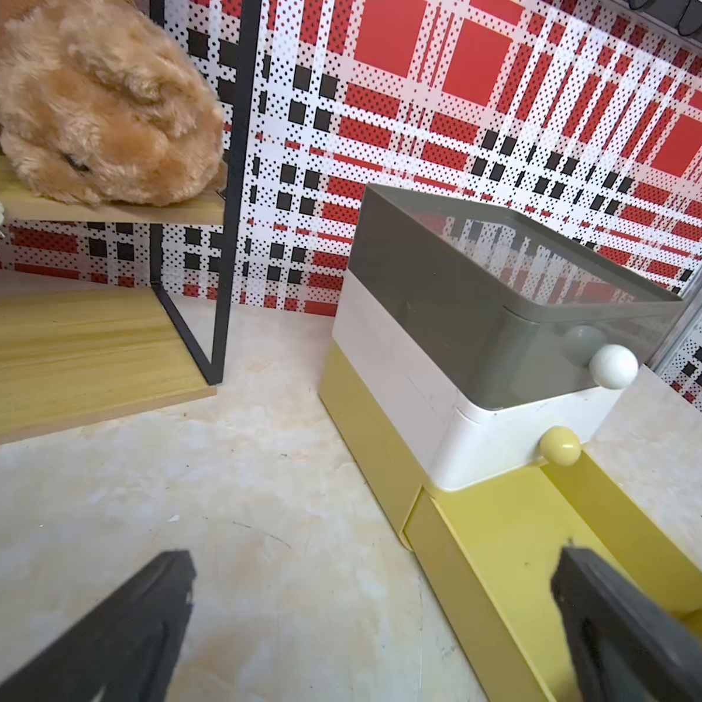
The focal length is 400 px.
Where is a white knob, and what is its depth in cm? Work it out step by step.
Position in the image: (611, 366)
Edge pixels: (604, 386), (624, 346)
Size in the image = sqrt((624 - 604)^2 + (386 - 346)^2) = 45 px
Physical size ≈ 2.8 cm
Distance from the camera = focal length * physical size / size in the image = 400 * 2.8 / 45 = 24.9 cm
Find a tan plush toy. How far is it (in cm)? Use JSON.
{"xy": [96, 102], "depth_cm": 20.3}
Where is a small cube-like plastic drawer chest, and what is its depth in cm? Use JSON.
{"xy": [418, 291], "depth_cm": 27.7}
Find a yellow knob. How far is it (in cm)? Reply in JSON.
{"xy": [560, 445], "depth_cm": 29.4}
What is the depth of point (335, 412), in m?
0.40
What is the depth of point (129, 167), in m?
0.22
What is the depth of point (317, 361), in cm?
49.0
